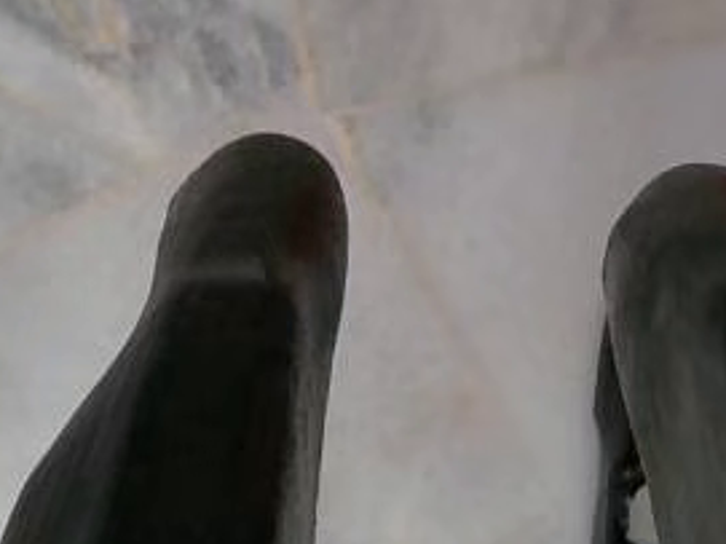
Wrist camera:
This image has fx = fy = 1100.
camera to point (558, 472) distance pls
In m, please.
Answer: 0.656 meters
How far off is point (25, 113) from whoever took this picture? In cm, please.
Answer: 69.7 centimeters
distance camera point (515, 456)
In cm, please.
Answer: 65.9 centimeters
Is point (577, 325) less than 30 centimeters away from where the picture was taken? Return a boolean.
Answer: false
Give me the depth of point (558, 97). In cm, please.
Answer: 64.3 centimeters
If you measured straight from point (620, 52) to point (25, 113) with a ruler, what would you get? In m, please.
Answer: 0.377 meters
